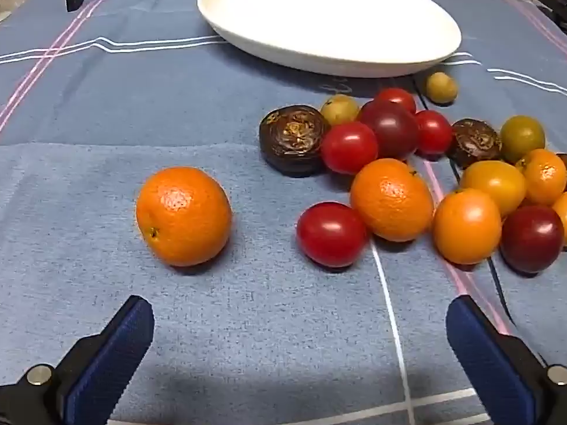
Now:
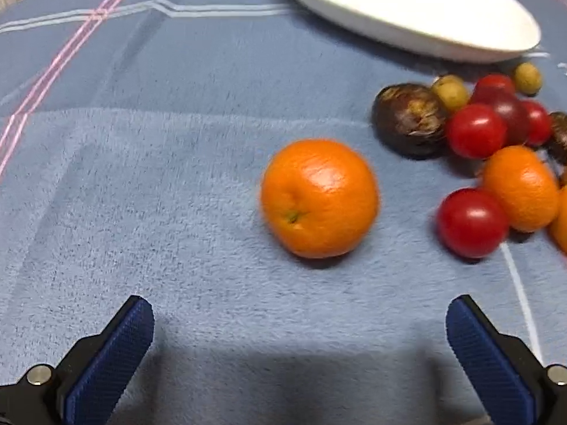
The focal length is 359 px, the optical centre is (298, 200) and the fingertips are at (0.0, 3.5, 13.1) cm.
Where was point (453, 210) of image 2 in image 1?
[308, 223]
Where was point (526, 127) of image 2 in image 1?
[414, 138]
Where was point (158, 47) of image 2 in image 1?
[93, 84]
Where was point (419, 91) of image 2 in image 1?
[300, 113]
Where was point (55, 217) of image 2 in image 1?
[1, 234]
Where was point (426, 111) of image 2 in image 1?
[302, 132]
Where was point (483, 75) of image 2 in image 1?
[383, 90]
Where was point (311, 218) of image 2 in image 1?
[163, 233]
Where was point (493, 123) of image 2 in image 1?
[364, 138]
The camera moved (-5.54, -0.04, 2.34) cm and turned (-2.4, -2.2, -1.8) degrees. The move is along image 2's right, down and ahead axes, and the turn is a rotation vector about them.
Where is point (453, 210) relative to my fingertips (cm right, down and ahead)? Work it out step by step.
In image 1: (308, 223)
Lens distortion: too large to triangulate
Depth by eye ≈ 14.0 cm
Right of the camera ≈ 6.5 cm
Down from the camera ≈ 0.4 cm
From the fingertips = (right, down, depth) − fingertips = (6.5, 0.4, 14.0) − (0.0, 3.5, 13.1) = (6.5, -3.1, 0.9) cm
Is that point where the fingertips would close? no
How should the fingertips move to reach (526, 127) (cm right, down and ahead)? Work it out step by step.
In image 1: (414, 138)
Lens distortion: too large to triangulate
Depth by eye ≈ 17.3 cm
Right of the camera ≈ 13.1 cm
Down from the camera ≈ -4.2 cm
From the fingertips = (right, down, depth) − fingertips = (13.1, -4.2, 17.3) − (0.0, 3.5, 13.1) = (13.1, -7.7, 4.2) cm
Is that point where the fingertips would close? no
